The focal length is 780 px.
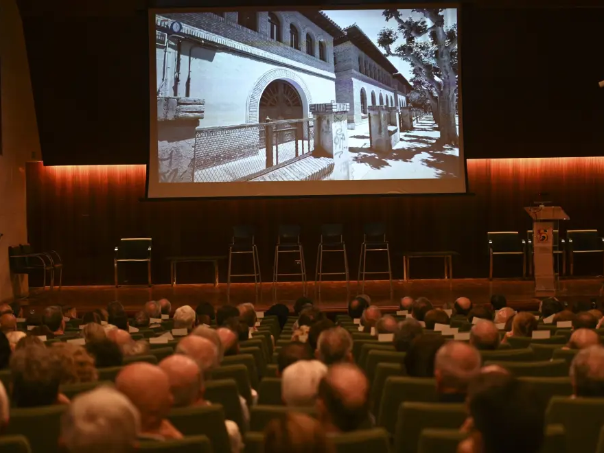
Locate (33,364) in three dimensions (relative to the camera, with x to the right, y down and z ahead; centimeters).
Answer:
(-86, 44, 249)

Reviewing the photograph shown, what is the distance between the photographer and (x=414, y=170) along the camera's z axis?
456 inches

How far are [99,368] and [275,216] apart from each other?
9161 mm

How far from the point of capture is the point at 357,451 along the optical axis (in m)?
1.94

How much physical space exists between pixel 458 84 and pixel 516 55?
1.39 m

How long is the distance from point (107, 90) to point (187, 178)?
208 centimetres

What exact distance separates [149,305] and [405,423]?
497cm

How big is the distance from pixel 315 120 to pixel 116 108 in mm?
3188

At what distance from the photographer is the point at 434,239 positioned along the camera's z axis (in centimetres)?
1267

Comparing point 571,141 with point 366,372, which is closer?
point 366,372

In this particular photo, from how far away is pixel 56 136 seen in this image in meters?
12.4

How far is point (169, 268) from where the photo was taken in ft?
41.4

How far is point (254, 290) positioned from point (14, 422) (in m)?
8.94

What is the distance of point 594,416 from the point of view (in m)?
2.46

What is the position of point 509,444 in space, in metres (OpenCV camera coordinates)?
(0.43, 0.45, 1.61)

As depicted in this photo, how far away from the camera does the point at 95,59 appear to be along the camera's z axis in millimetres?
12166

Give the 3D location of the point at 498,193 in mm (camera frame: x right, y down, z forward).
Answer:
(3223, -546, 12725)

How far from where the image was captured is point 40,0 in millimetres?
11208

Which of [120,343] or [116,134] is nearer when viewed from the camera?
[120,343]

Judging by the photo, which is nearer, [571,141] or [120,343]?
[120,343]

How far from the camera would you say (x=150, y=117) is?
11.4 m
